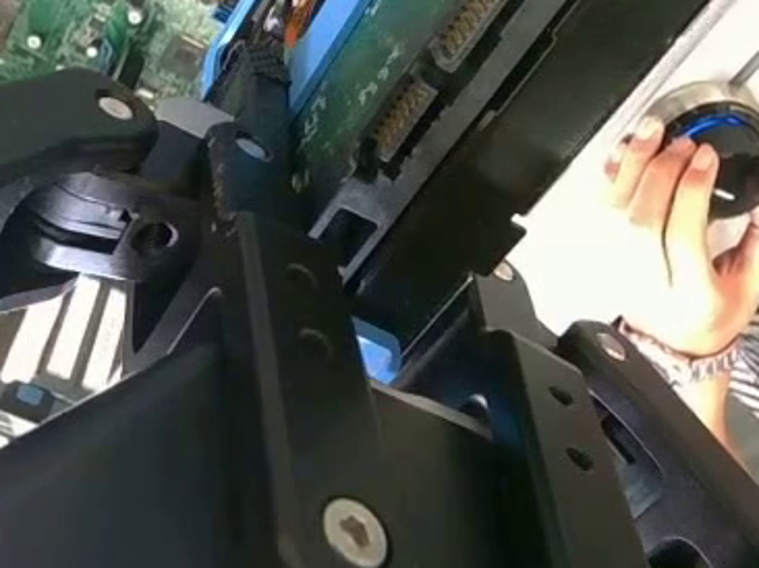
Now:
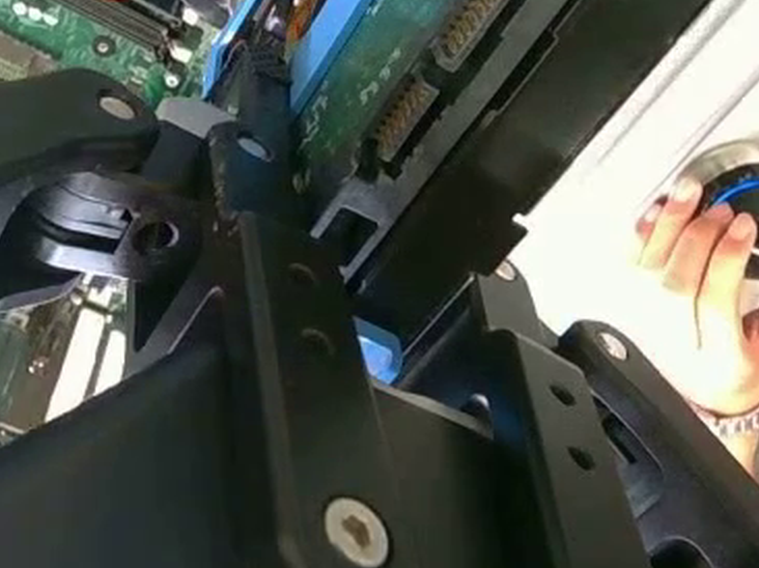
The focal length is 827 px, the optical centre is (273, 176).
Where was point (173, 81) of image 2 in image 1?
[136, 18]
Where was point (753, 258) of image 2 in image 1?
[717, 198]
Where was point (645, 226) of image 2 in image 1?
[613, 167]
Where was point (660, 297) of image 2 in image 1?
[628, 233]
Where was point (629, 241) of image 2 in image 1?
[598, 183]
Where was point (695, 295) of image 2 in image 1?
[662, 228]
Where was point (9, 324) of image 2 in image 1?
out of view
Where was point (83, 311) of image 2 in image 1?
hidden
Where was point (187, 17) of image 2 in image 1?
out of view
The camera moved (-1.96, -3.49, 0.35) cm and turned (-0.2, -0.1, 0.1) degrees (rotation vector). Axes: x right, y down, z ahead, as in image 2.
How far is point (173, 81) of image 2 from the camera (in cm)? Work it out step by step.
Same point in image 1: (136, 18)
Lens distortion: small
Without the rotation = (136, 18) rotated by (0.2, 0.1, -0.1) degrees = (137, 15)
Shift in y = 15 − 81 = -66 px
Pixels from centre = 15 − 176 = -161 px
Depth = (focal length × move down − pixels from centre × move ahead) ÷ shift = (827 × (-3.49) − (-161) × 0.35) ÷ (-66) = (-2886.23 − (-56.35)) ÷ (-66) = -2829.88 ÷ (-66) = 42.9 cm
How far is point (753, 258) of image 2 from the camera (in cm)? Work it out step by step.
Same point in image 1: (717, 198)
Lens distortion: small
Without the rotation = (717, 198) rotated by (0.2, 0.1, -0.1) degrees = (719, 194)
Shift in y = 194 − 258 = -64 px
Pixels from centre = 194 − 176 = 18 px
Depth = (focal length × move down − pixels from centre × move ahead) ÷ shift = (827 × (-3.49) − 18 × 0.35) ÷ (-64) = (-2886.23 − 6.3) ÷ (-64) = -2892.53 ÷ (-64) = 45.2 cm
